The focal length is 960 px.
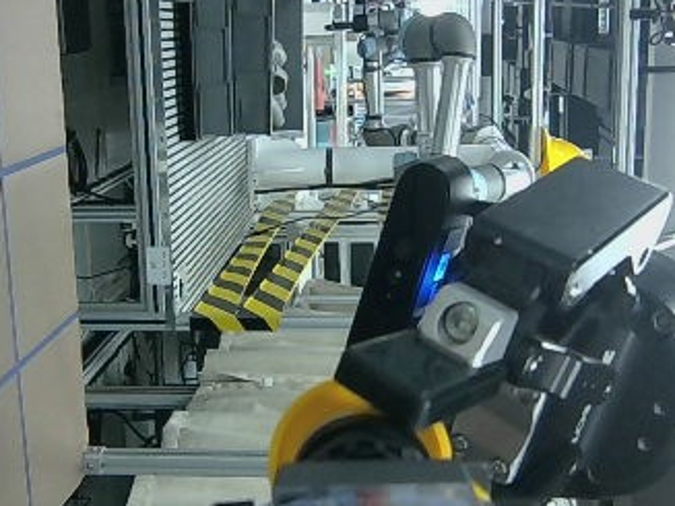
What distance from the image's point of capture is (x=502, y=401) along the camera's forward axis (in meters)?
0.240

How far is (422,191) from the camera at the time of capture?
34.7 cm

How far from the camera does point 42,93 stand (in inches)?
49.19

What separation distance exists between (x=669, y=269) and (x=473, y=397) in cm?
13.7

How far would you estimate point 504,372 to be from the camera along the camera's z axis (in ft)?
0.716

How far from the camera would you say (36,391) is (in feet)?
4.085

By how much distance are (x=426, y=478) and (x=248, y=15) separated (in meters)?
2.175

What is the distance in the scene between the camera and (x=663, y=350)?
0.924ft

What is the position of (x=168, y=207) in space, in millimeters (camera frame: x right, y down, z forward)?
(-370, -99, 2073)

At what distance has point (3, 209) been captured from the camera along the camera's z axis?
1.125m

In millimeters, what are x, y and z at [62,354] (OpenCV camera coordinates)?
(-387, 143, 1343)

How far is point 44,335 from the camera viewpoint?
4.189 feet

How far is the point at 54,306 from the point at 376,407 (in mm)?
1192

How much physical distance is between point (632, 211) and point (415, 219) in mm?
115

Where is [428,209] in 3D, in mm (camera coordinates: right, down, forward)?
(32, -16, 343)

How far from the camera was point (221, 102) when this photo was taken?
2264 millimetres

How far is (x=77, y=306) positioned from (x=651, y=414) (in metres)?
1.218
